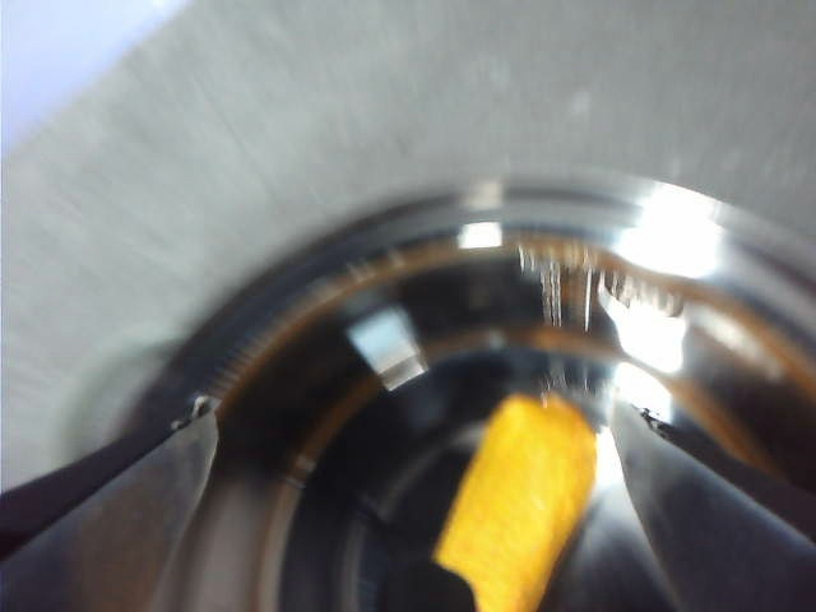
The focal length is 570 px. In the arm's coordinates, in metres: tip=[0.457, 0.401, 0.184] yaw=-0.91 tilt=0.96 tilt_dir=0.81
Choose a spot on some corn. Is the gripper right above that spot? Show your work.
Corn: at (525, 487)
Going straight down, the gripper lands at: (460, 501)
Error right in the image ≈ 0.022 m
Error up in the image ≈ 0.002 m
Image right, in the arm's axes = (cos(yaw), sin(yaw)) = (cos(-0.91), sin(-0.91)) = (0.614, -0.790)
Image up, in the arm's axes = (-sin(yaw), cos(yaw)) = (0.790, 0.614)
Move = error right × image right + error up × image up = 0.022 × (0.614, -0.790) + 0.002 × (0.790, 0.614) = (0.015, -0.016) m
Goal = tip + move = (0.457, 0.401) + (0.015, -0.016) = (0.472, 0.385) m
Distance to move = √(0.015² + (-0.016)²) = 0.022 m
Lined up (within 0.02 m)? 0.022 ≥ 0.02, so no
